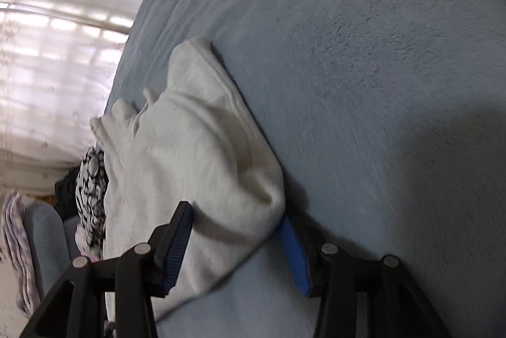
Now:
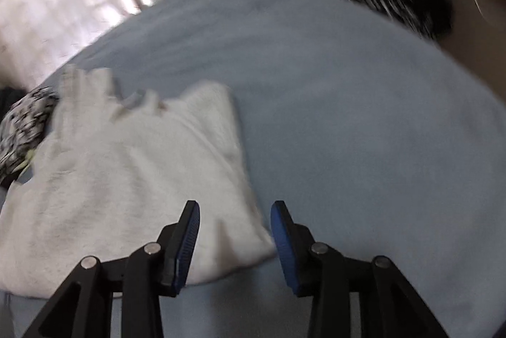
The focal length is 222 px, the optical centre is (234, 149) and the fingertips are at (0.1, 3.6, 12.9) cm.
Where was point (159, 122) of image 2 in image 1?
[155, 110]
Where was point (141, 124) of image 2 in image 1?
[146, 122]
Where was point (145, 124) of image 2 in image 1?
[148, 120]
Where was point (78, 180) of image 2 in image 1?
[125, 205]
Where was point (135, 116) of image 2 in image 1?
[141, 119]
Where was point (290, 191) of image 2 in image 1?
[296, 97]
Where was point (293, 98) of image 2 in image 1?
out of view
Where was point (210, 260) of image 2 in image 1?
[215, 255]
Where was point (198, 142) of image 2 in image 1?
[186, 110]
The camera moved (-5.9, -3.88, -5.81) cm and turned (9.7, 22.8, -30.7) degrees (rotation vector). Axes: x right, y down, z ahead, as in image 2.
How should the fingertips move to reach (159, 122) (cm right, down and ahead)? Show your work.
Same point in image 1: (155, 110)
Lens distortion: small
Without the rotation = (155, 110) rotated by (-9.7, -22.8, 30.7) degrees = (73, 74)
Shift in x = 73 - 159 = -86 px
Pixels from centre = 73 - 234 = -161 px
Depth = (focal length * move right - pixels from centre * move ahead) / shift = (222 * (-5.9) - (-161) * (-5.81)) / (-86) = (-1309.8 - 935.41) / (-86) = -2245.21 / (-86) = 26.1 cm
Right of the camera ≈ -9.3 cm
Down from the camera ≈ -3.4 cm
Offset = (right, down, depth) - fingertips = (-9.3, -3.4, 26.1) - (0.1, 3.6, 12.9) = (-9.4, -7.0, 13.2) cm
Between the fingers? no
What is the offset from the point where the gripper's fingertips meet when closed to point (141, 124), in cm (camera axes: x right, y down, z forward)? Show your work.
Same point in image 1: (146, 122)
Lens distortion: small
Without the rotation = (146, 122) rotated by (-9.7, -22.8, 30.7) degrees = (52, 79)
Shift in x = 52 - 141 = -89 px
Pixels from centre = 52 - 234 = -182 px
Depth = (focal length * move right - pixels from centre * move ahead) / shift = (222 * (-5.9) - (-182) * (-5.81)) / (-89) = (-1309.8 - 1057.42) / (-89) = -2367.22 / (-89) = 26.6 cm
Right of the camera ≈ -12.0 cm
Down from the camera ≈ -3.3 cm
Offset = (right, down, depth) - fingertips = (-12.0, -3.3, 26.6) - (0.1, 3.6, 12.9) = (-12.1, -6.9, 13.7) cm
Between the fingers? no
